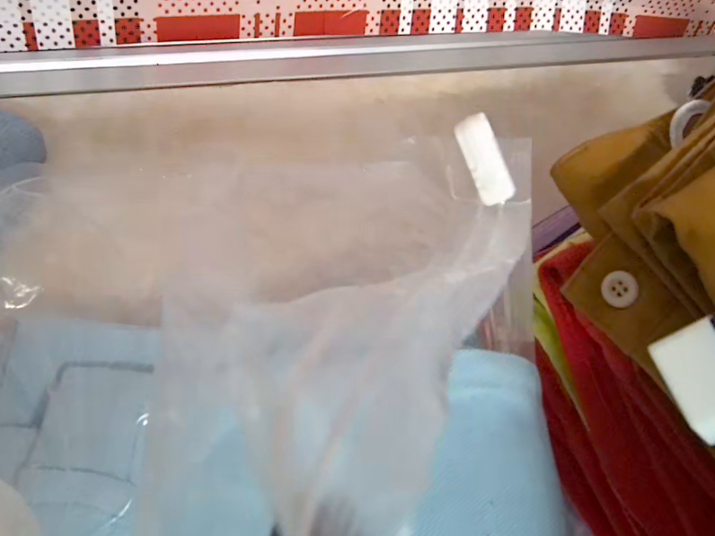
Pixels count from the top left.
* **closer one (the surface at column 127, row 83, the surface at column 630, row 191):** The surface at column 630, row 191
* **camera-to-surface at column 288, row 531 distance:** 8.9 cm
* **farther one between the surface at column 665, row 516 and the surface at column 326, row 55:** The surface at column 326, row 55
